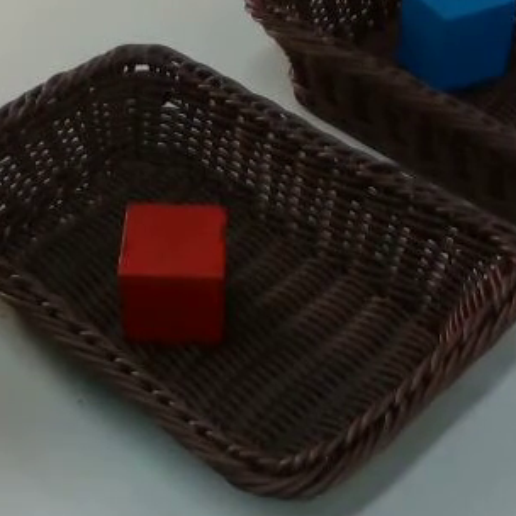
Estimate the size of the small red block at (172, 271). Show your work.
True size ≈ 6.7 cm
Endpoints: (170, 342), (174, 205)
Apparent size = √((174 - 170)² + (342 - 205)²) = 137 px
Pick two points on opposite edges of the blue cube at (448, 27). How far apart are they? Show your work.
True size ≈ 6.7 cm
Endpoints: (400, 23), (514, 34)
Apparent size = √((514 - 400)² + (34 - 23)²) = 115 px
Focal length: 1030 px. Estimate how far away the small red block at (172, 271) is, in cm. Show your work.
Distance from the camera = focal length · true size / apparent size = 1030 · 6.7 / 137 = 50.4 cm
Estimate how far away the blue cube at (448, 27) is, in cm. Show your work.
Distance from the camera = focal length · true size / apparent size = 1030 · 6.7 / 115 = 60.0 cm
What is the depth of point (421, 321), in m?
0.520
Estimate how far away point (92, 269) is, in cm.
55.3
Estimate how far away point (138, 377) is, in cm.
44.5
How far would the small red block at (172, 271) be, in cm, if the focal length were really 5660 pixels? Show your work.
Distance from the camera = focal length · true size / apparent size = 5660 · 6.7 / 137 = 276.8 cm
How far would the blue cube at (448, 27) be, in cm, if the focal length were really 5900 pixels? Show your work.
Distance from the camera = focal length · true size / apparent size = 5900 · 6.7 / 115 = 343.7 cm
